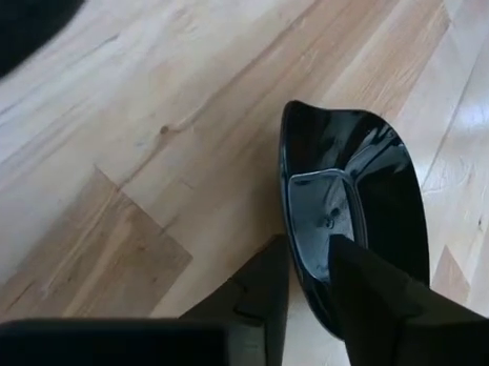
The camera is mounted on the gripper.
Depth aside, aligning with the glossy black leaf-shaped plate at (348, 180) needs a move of 19 mm right and 11 mm up.
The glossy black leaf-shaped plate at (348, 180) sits 144 mm from the camera.
